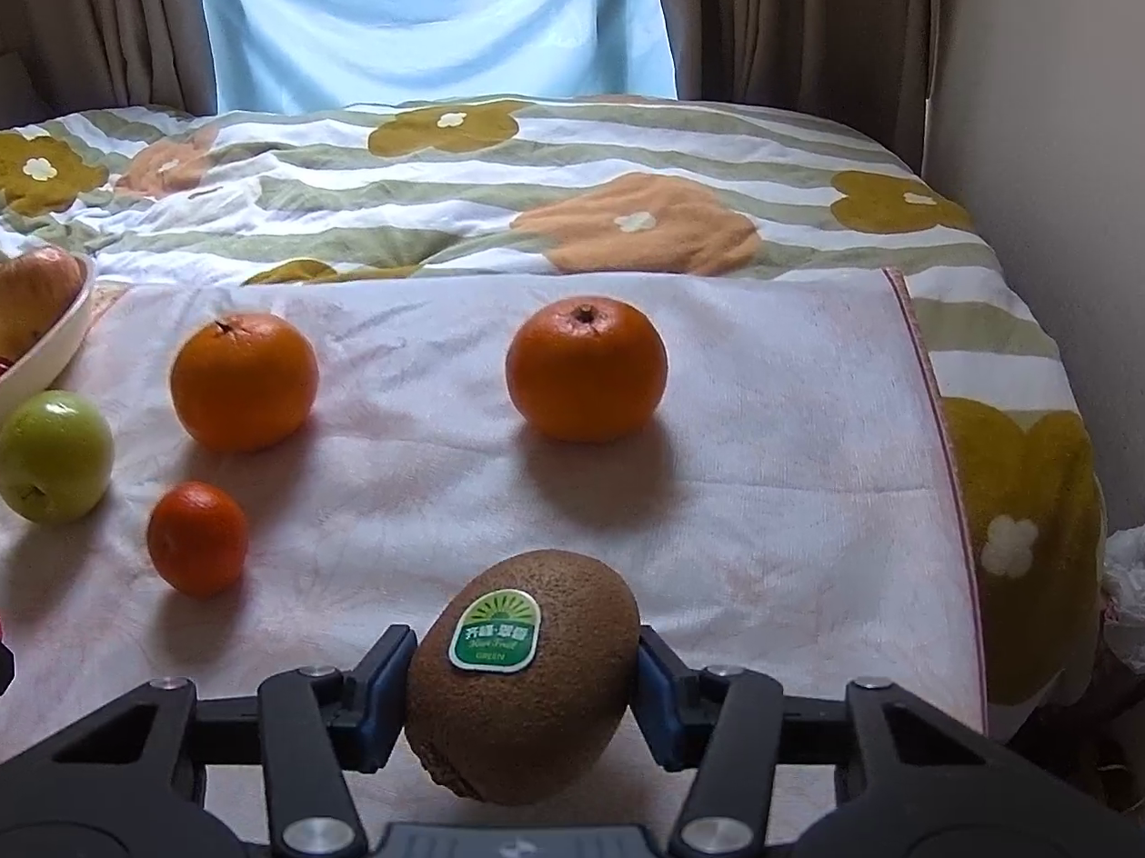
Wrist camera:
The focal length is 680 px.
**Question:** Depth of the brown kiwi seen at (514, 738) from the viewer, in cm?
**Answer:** about 11.0 centimetres

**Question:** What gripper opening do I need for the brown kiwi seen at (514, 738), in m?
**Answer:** about 0.040 metres

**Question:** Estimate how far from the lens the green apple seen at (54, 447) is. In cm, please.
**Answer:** about 21.3 centimetres

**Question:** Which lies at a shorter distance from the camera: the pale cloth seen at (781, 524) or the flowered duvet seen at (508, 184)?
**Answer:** the pale cloth

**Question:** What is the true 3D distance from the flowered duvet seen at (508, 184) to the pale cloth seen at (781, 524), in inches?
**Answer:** about 30.0 inches

